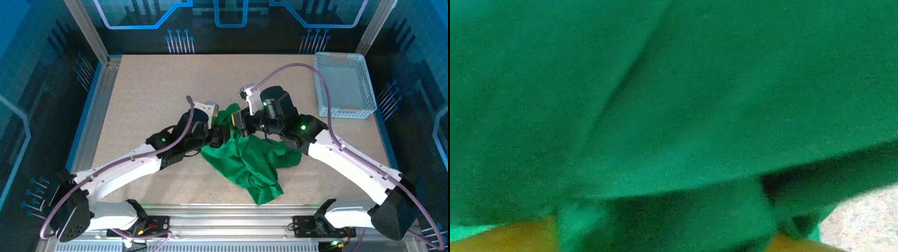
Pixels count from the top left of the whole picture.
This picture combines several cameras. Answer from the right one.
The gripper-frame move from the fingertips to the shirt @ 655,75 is 0.002 metres right, 0.045 metres up and 0.009 metres back.
